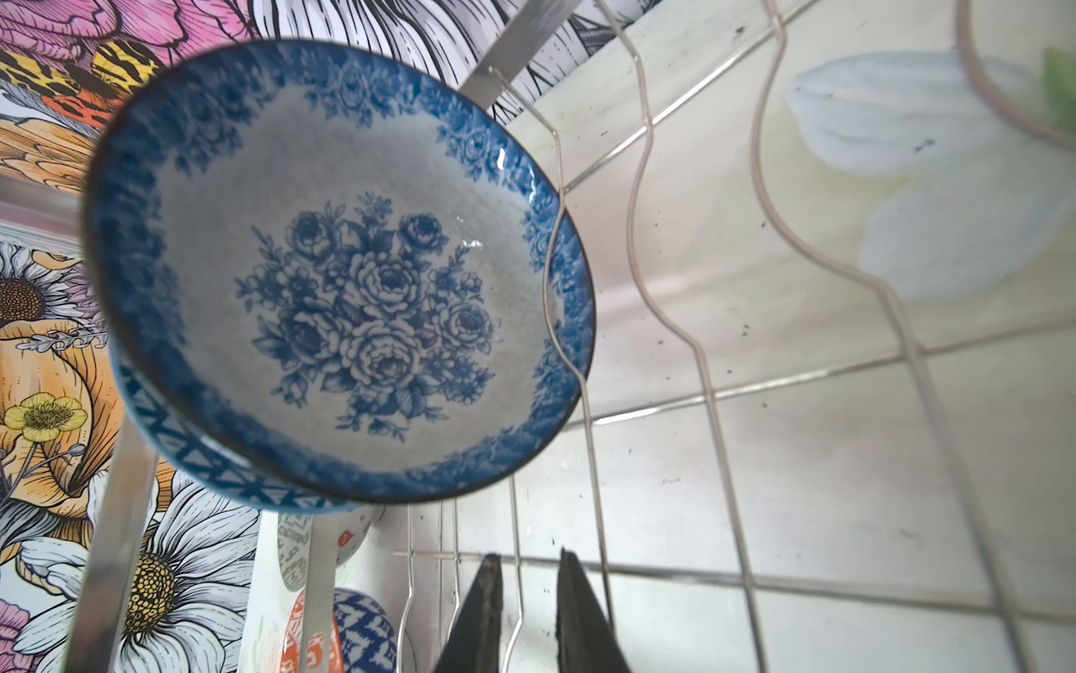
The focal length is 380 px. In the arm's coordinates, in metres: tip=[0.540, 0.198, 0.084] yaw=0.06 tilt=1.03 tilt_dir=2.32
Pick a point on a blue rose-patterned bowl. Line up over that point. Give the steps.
Blue rose-patterned bowl: pixel (319, 218)
Going straight down, the gripper lands at: (658, 535)
Error right in the image ≈ -0.060 m
Error up in the image ≈ 0.105 m
Image right, in the arm's axes = (cos(yaw), sin(yaw)) = (cos(0.06), sin(0.06)) = (0.998, 0.060)
Image up, in the arm's axes = (-sin(yaw), cos(yaw)) = (-0.060, 0.998)
Move = error right * image right + error up * image up = -0.060 * (0.998, 0.060) + 0.105 * (-0.060, 0.998) = (-0.066, 0.101) m
New position = tip + move = (0.540, 0.198) + (-0.066, 0.101) = (0.474, 0.299) m
Length of the move = sqrt((-0.066)^2 + 0.101^2) = 0.121 m
Lined up to begin with (within 0.02 m)? 0.121 >= 0.02, so no
